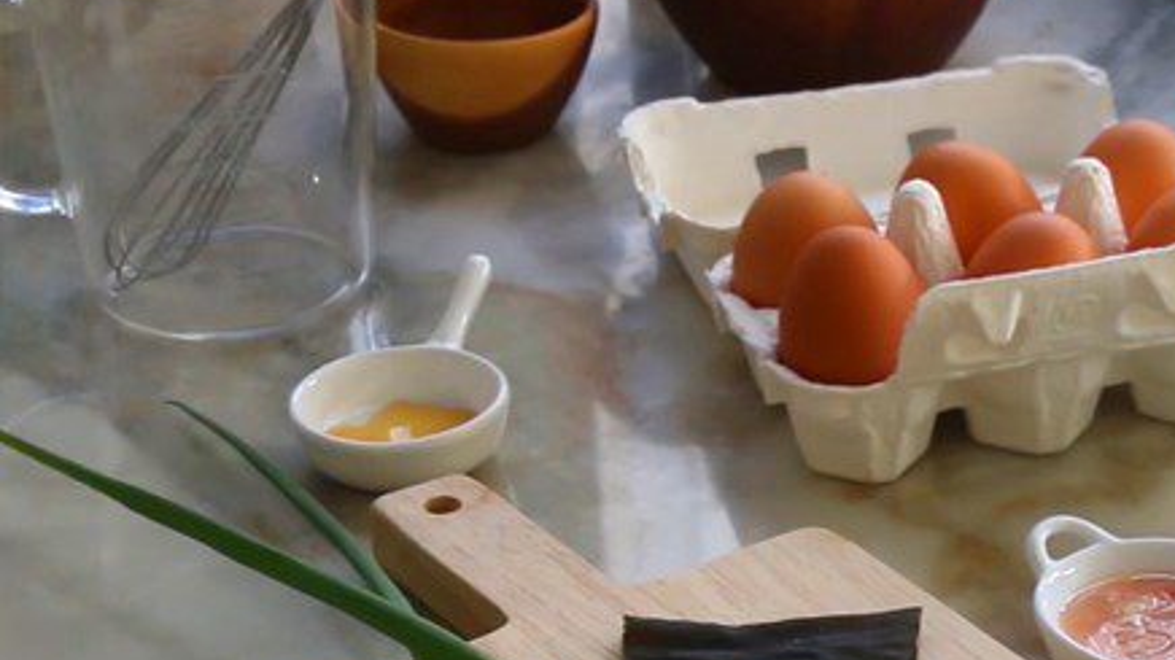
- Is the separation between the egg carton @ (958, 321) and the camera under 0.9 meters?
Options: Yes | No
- No
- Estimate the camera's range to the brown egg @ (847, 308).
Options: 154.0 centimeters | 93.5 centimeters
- 154.0 centimeters
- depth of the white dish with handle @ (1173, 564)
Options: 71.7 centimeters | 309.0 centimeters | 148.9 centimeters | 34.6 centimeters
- 148.9 centimeters
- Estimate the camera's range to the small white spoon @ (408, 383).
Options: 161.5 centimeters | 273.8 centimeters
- 161.5 centimeters
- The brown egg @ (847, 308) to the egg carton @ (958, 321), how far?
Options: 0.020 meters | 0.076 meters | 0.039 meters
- 0.039 meters
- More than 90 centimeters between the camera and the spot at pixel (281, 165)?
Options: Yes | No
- Yes
